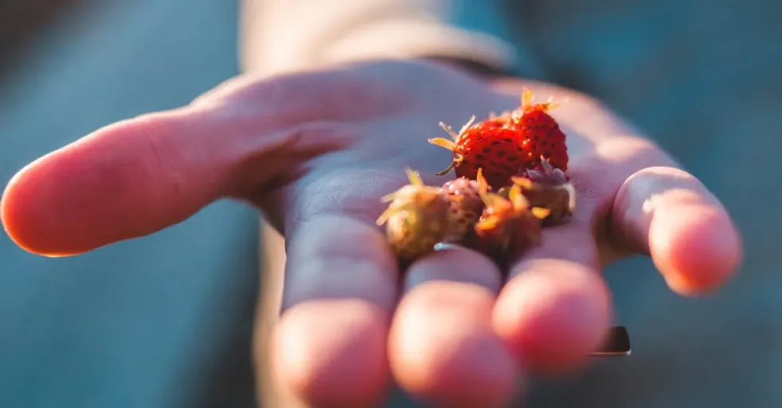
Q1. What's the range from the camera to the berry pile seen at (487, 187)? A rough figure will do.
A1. 20 cm or so.

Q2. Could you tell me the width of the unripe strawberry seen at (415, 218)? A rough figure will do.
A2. It measures about 1 cm.

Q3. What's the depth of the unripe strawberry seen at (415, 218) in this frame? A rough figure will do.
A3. That's 18 cm.

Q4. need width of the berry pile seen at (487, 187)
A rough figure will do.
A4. Somewhere near 3 cm.

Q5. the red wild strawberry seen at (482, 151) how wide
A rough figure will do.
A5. Somewhere near 1 cm.

